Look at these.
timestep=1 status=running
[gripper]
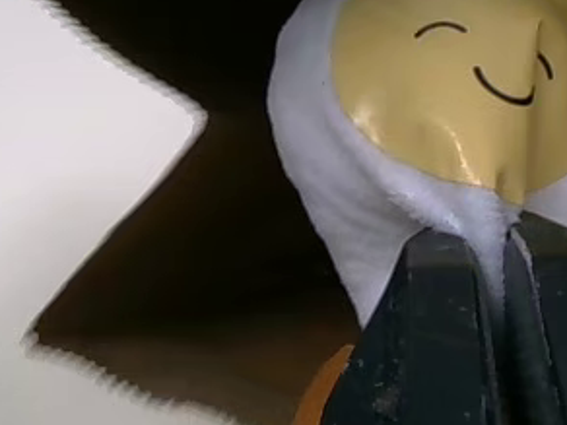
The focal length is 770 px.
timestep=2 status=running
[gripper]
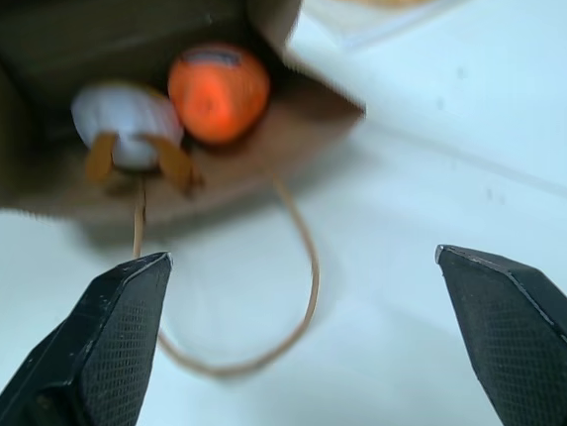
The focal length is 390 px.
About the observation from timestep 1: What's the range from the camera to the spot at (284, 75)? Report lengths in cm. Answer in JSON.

{"result_cm": 12.1}

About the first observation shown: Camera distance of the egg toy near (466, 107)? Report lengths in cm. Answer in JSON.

{"result_cm": 10.0}

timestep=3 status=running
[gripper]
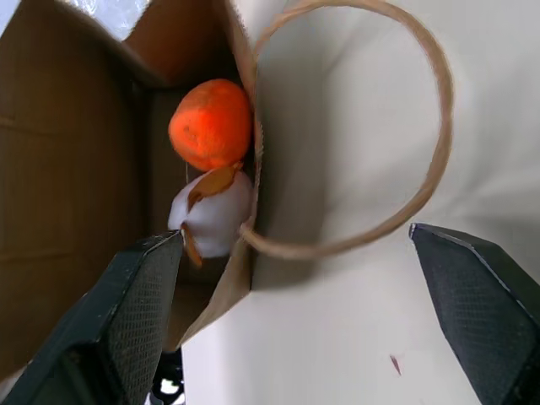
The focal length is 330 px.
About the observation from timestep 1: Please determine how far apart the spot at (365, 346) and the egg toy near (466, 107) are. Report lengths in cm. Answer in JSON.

{"result_cm": 4.1}

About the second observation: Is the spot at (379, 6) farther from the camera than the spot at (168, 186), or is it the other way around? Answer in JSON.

{"result": "spot at (379, 6)"}

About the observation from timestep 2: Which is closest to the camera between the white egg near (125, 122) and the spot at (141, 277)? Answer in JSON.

{"result": "spot at (141, 277)"}

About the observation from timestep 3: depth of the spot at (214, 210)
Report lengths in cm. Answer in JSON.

{"result_cm": 19.0}

